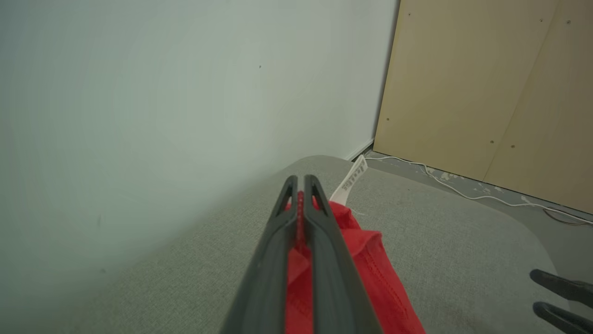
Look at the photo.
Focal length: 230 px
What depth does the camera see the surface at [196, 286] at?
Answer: 0.249 meters.
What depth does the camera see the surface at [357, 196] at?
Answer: 0.461 meters.
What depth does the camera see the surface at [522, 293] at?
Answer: 0.280 meters.
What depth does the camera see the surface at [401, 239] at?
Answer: 0.355 meters.
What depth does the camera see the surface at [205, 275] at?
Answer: 0.264 meters.
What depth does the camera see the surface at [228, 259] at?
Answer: 0.290 meters.
